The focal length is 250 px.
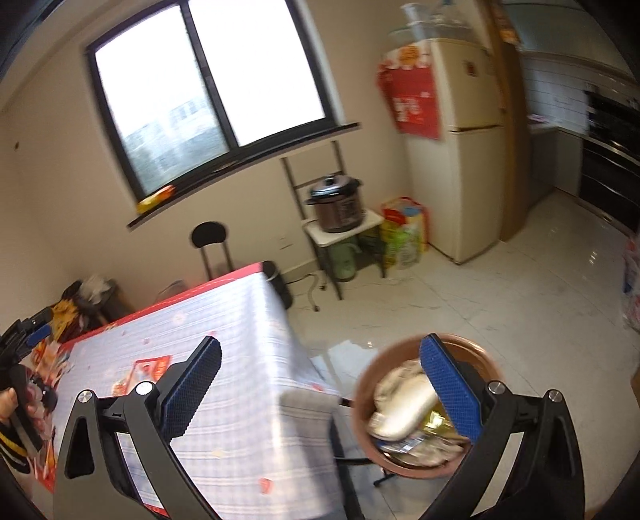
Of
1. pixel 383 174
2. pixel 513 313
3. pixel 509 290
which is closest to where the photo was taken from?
pixel 513 313

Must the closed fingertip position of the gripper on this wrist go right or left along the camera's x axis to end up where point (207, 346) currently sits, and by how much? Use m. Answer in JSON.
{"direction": "left", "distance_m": 0.050}

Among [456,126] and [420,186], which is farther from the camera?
[420,186]

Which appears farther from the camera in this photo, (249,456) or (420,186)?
(420,186)

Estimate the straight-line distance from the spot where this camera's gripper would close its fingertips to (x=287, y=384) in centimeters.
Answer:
26.6

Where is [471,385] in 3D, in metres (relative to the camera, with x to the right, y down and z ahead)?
(0.054, 0.043, 0.068)

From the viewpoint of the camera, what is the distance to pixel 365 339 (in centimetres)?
125.5

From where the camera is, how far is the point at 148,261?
52.89 inches

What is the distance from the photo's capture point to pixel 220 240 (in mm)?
1126

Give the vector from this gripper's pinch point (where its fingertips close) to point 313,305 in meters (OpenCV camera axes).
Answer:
(-0.040, 0.213, 1.440)

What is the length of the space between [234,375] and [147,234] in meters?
1.319

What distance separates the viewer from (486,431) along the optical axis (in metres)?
0.045

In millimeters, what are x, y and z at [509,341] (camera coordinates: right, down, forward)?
(957, 381, 922)

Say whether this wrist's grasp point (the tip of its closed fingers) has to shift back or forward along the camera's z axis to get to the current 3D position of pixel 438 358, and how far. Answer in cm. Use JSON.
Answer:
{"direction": "back", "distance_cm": 3.9}

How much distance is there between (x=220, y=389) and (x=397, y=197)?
1.729m

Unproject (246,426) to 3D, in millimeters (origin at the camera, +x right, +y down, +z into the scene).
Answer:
(-115, 252, 316)

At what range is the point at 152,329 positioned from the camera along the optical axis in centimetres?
61.0

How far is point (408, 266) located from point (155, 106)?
6.478 ft

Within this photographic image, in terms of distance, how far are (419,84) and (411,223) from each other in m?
0.877

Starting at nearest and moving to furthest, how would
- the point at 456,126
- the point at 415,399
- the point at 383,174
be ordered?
1. the point at 415,399
2. the point at 456,126
3. the point at 383,174

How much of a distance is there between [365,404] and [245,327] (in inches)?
11.64

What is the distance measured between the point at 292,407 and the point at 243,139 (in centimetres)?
150.7

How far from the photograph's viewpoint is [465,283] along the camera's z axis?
1.321 meters

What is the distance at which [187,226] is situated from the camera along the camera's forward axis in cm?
135.5

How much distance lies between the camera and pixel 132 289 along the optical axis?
1.369 meters

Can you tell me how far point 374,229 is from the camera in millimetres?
1399

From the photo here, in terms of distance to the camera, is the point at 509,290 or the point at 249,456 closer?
the point at 249,456
